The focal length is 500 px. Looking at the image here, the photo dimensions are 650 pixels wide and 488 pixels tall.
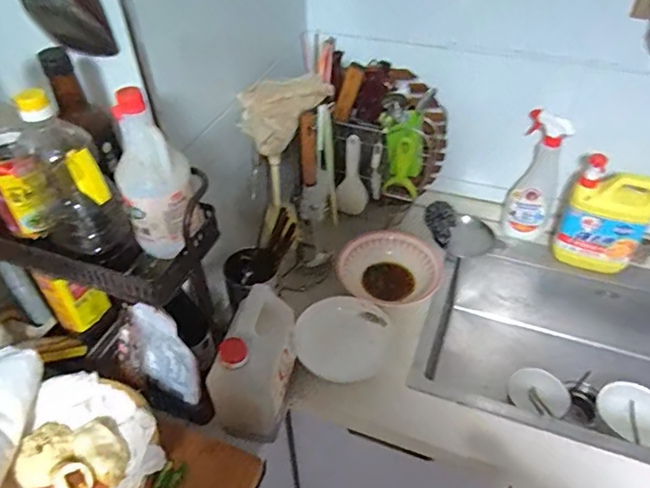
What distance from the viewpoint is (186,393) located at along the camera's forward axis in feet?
2.666

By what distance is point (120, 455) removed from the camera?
679 mm

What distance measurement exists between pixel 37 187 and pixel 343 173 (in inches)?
23.63

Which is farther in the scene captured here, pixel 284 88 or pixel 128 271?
pixel 284 88

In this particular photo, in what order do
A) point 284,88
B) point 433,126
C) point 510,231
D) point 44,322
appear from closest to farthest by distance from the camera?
point 284,88 → point 44,322 → point 433,126 → point 510,231

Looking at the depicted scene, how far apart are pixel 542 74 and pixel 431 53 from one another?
23.0 centimetres

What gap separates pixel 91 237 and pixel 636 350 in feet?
3.705

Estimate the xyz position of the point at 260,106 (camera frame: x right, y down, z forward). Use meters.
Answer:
(-0.106, -0.225, 0.827)

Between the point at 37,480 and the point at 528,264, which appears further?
the point at 528,264

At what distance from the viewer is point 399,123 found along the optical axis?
973mm

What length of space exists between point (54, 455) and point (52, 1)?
1.900 ft

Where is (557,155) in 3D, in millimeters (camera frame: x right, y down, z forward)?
(483, -183, 1047)

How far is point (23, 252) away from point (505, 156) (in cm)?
94.0

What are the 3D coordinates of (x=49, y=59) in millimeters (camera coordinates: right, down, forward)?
(-311, -208, 570)

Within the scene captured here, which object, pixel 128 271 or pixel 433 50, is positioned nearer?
pixel 128 271

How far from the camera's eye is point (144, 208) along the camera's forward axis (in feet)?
2.014

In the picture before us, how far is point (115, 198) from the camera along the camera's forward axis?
0.599 metres

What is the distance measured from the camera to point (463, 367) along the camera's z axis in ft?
3.732

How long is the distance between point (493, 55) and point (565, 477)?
2.600 ft

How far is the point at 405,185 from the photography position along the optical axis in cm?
103.5

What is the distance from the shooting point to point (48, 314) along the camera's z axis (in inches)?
37.11

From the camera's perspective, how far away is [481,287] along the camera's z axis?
1.197 metres

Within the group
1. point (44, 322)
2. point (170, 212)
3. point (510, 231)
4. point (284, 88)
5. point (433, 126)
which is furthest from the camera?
point (510, 231)
